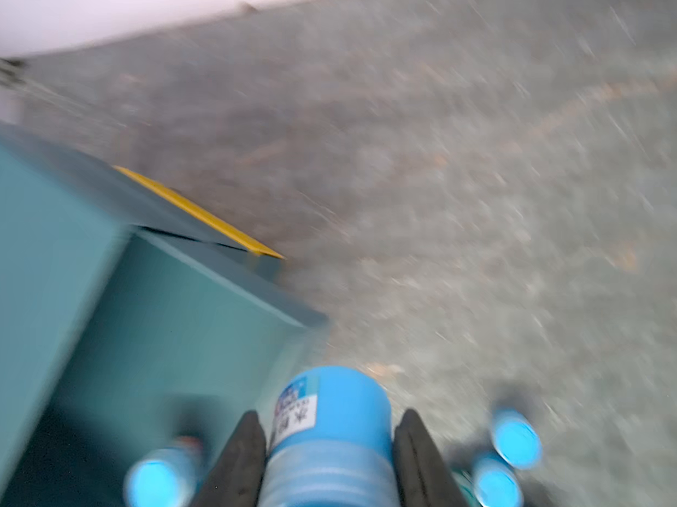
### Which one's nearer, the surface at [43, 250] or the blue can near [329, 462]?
the blue can near [329, 462]

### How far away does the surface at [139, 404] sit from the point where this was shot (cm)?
26.6cm

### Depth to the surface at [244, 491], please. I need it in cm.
7.7cm

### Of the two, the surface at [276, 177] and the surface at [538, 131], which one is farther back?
the surface at [276, 177]

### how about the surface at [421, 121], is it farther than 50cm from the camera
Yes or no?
no

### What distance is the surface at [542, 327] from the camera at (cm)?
34.7cm

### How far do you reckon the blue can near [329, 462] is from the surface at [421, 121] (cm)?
37.0cm

